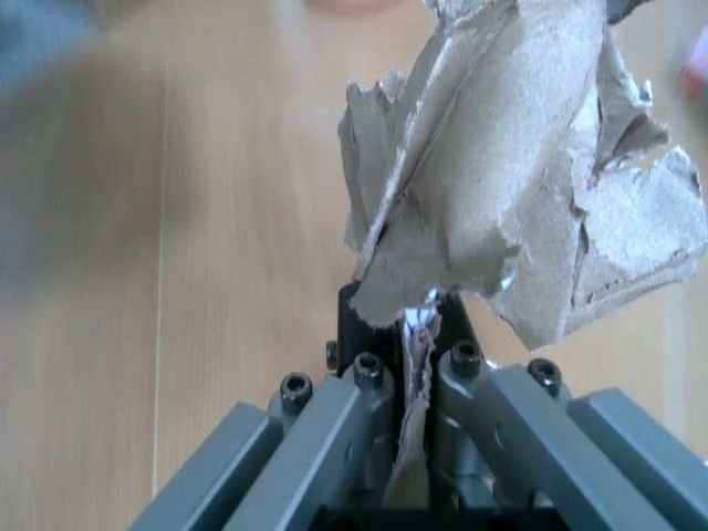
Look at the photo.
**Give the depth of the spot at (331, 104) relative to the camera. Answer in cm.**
40.8 centimetres

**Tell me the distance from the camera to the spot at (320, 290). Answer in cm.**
31.3 centimetres

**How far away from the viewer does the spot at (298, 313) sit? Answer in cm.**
30.4 centimetres

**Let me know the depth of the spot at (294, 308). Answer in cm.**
30.7 centimetres

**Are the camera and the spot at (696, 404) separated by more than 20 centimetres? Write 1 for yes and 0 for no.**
1

